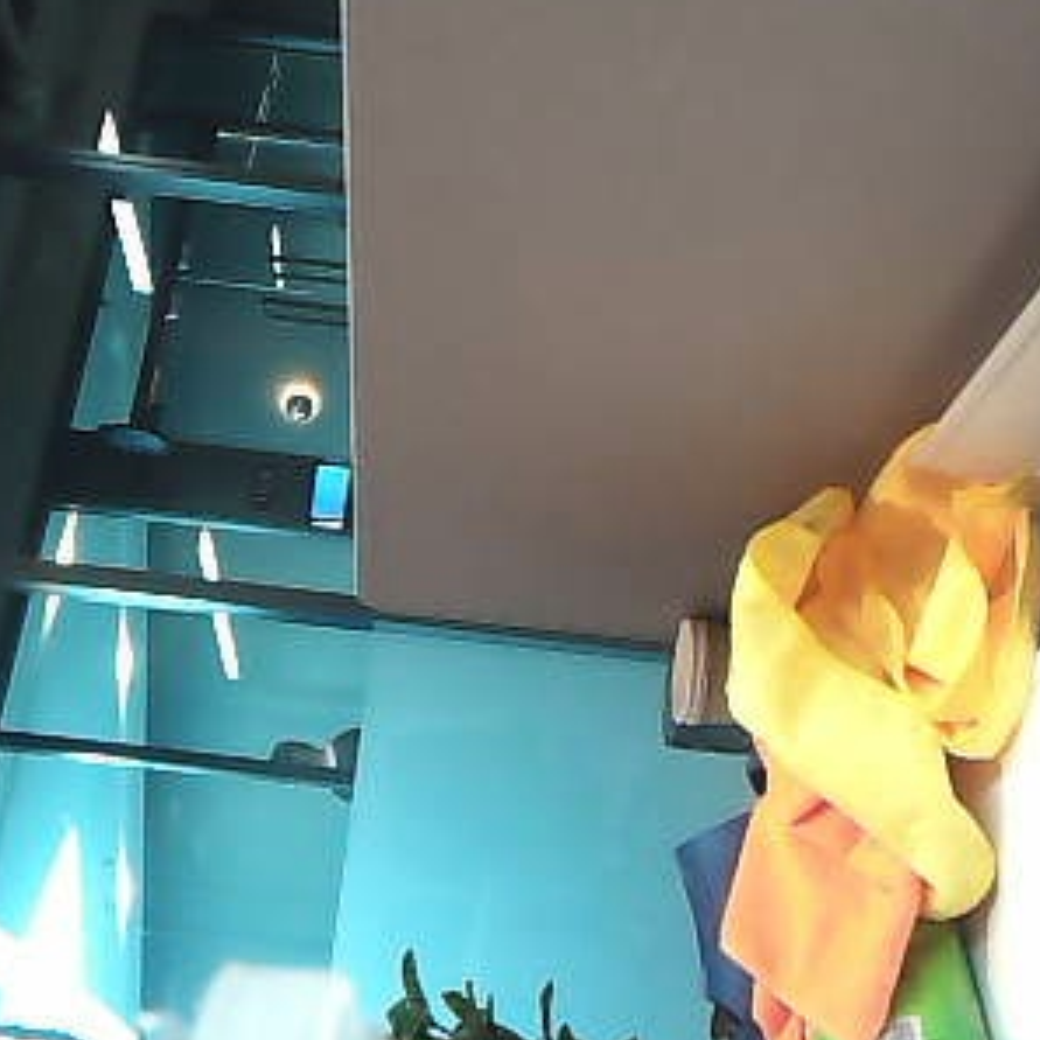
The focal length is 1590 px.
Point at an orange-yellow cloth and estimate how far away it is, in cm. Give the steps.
Pixel: (884, 614)
Edges: (732, 638), (1027, 695)
Size in pixels = sqrt((1027 - 732)^2 + (695 - 638)^2) = 300 px
Physical size: about 14.1 cm
Distance from the camera = focal length * physical size / size in pixels = 1590 * 14.1 / 300 = 74.7 cm
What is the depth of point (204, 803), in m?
4.703
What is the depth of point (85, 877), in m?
4.669
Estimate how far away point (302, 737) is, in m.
4.725
